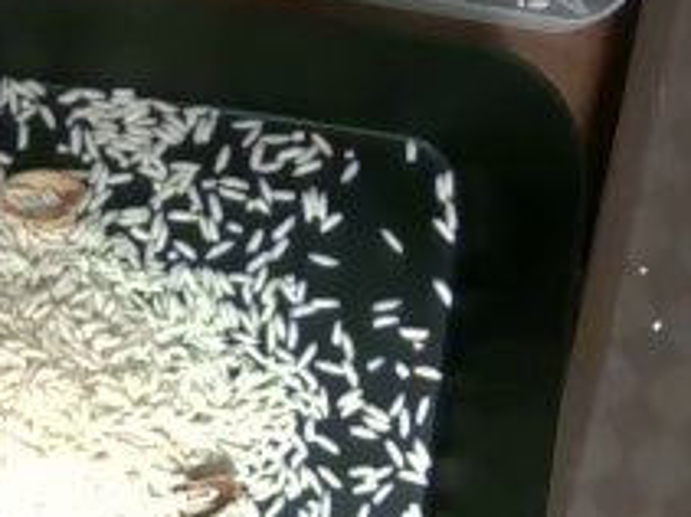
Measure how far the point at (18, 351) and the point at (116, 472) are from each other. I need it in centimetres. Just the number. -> 3.5
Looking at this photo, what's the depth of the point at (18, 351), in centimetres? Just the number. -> 22.9
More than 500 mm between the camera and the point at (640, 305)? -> No
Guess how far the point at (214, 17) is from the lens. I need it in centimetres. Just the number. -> 23.3
